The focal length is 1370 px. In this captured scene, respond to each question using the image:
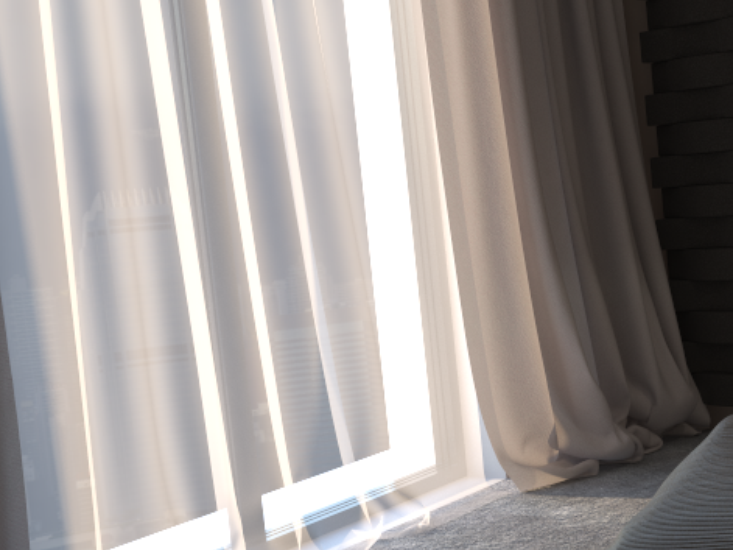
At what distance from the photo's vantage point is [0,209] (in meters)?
2.68

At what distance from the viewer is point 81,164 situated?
9.36 ft

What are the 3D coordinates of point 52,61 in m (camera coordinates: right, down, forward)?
(-0.61, -0.41, 2.73)

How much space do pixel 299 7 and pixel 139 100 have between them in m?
0.57

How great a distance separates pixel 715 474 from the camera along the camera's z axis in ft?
5.75

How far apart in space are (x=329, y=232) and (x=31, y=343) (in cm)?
91

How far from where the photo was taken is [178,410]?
2996 millimetres

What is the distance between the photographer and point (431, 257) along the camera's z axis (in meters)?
3.71

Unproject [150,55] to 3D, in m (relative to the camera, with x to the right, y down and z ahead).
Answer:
(-0.45, -0.46, 2.91)

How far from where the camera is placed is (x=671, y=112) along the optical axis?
4265 millimetres

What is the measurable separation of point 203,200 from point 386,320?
0.69m

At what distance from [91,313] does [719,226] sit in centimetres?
215

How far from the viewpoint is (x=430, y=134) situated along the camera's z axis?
371cm

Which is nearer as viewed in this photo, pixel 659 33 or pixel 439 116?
pixel 439 116

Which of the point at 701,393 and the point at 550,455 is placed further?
the point at 701,393

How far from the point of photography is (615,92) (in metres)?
4.29

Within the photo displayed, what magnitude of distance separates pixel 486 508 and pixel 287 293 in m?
0.90

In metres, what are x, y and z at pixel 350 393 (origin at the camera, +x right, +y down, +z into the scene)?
(-0.04, 0.30, 3.46)

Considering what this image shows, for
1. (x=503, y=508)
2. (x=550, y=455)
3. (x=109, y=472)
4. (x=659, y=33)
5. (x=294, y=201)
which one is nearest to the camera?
(x=109, y=472)

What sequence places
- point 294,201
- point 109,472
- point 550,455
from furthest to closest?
point 550,455, point 294,201, point 109,472

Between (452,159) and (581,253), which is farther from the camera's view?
(581,253)

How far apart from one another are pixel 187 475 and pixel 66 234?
62 cm

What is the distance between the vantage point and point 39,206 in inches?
107
